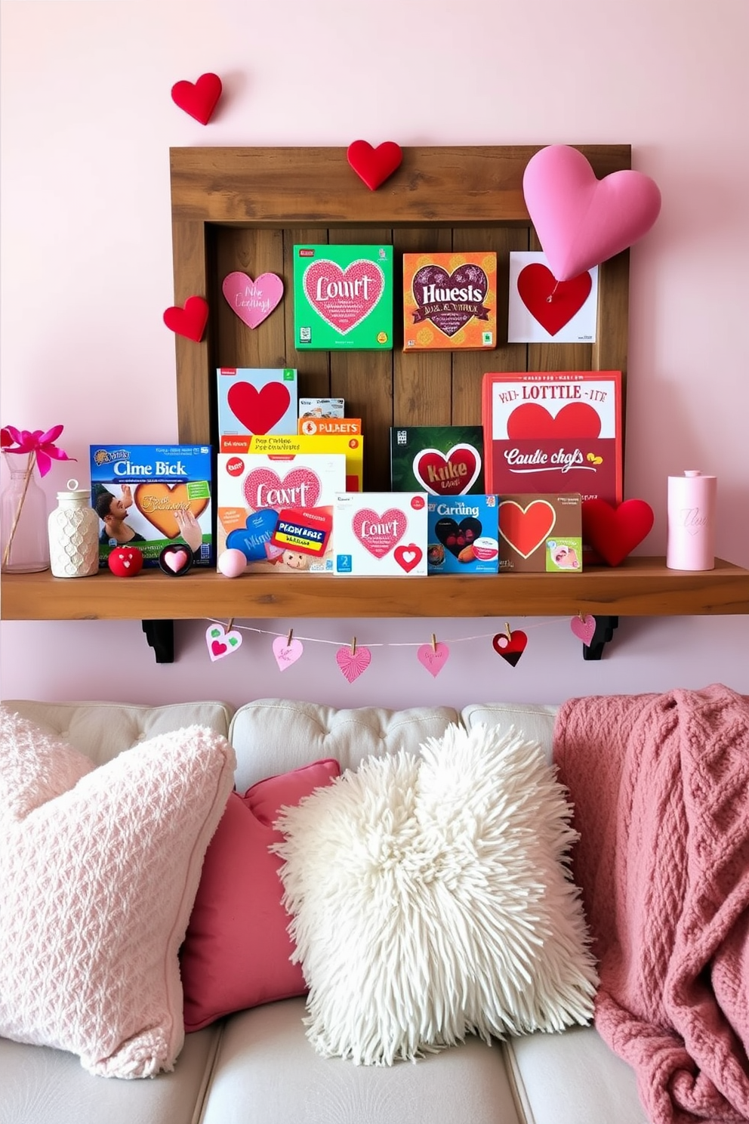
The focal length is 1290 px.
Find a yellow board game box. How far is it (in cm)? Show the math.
Position in the image: (304, 447)
Edges: (221, 437), (363, 458)
Apparent size = sqrt((363 - 221)^2 + (458 - 437)^2) = 144 px
True size: about 25.9 cm
Depth = focal length * true size / apparent size = 1290 * 25.9 / 144 = 232.0 cm
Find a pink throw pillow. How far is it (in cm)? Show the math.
Position in the image: (244, 905)
Edges: (214, 1020), (278, 776)
Apparent size = sqrt((278 - 214)^2 + (1020 - 776)^2) = 252 px
True size: about 39.2 cm
Depth = focal length * true size / apparent size = 1290 * 39.2 / 252 = 200.7 cm
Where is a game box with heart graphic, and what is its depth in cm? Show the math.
Position in the image: (553, 433)
Edges: (483, 421), (621, 443)
Apparent size = sqrt((621 - 483)^2 + (443 - 421)^2) = 140 px
True size: about 25.8 cm
Depth = focal length * true size / apparent size = 1290 * 25.8 / 140 = 237.7 cm
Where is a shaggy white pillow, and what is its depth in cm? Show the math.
Position in the image: (436, 902)
Edges: (385, 1063), (490, 730)
Apparent size = sqrt((490 - 385)^2 + (1063 - 730)^2) = 349 px
True size: about 53.3 cm
Depth = focal length * true size / apparent size = 1290 * 53.3 / 349 = 197.0 cm
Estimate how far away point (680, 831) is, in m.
1.939
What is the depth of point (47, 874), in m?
1.888
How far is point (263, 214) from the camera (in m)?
2.334
